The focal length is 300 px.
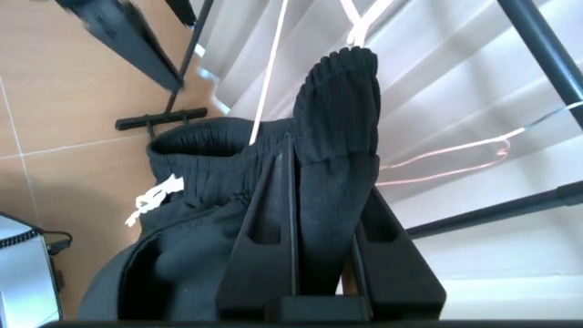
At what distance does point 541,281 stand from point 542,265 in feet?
0.12

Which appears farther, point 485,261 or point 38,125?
point 38,125

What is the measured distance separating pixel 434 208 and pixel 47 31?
1.52m

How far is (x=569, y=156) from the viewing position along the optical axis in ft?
1.65

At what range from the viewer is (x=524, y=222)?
0.60 metres

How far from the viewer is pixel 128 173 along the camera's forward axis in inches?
44.23

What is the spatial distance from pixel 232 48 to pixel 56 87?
68.4 cm

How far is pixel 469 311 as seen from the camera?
74.9cm

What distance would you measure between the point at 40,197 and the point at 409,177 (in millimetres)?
1158

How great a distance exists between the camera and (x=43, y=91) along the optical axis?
1069 millimetres

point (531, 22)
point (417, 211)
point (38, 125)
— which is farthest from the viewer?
point (38, 125)

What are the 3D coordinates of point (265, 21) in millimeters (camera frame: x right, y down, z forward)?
(-81, -498, 1029)

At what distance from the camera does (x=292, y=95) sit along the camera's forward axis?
1.05 metres

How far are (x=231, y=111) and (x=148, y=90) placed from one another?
36.7cm

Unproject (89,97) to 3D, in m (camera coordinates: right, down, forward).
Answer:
(-0.782, -0.256, 1.144)

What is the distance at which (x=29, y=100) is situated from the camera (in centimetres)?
103.8

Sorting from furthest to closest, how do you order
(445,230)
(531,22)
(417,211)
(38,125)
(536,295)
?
(38,125) > (417,211) > (536,295) > (445,230) > (531,22)

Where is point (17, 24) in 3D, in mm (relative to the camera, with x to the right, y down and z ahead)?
(-1029, -528, 1106)

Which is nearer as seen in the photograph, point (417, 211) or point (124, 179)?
point (417, 211)

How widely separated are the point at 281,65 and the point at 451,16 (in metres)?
0.57

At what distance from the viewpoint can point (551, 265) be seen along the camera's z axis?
57.5 cm

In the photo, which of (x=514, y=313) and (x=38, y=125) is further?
(x=38, y=125)

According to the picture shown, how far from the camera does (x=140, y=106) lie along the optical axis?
1239 mm
